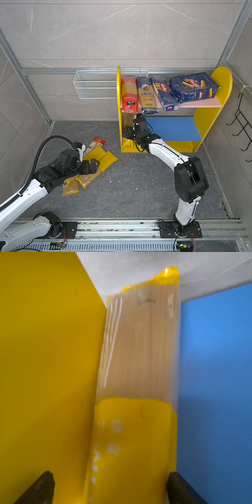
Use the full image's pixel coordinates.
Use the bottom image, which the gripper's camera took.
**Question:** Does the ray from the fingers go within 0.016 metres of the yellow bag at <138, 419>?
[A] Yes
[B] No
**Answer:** B

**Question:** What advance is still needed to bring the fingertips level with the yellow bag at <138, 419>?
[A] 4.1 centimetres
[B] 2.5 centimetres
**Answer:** B

